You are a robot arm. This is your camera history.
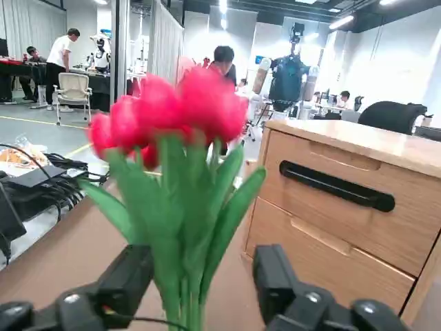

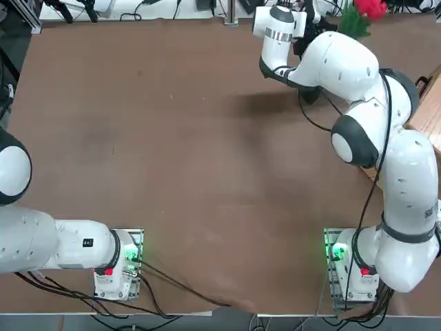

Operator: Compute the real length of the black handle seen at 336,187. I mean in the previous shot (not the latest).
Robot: 0.20 m.
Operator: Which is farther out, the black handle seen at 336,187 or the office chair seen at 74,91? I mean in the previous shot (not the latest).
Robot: The office chair.
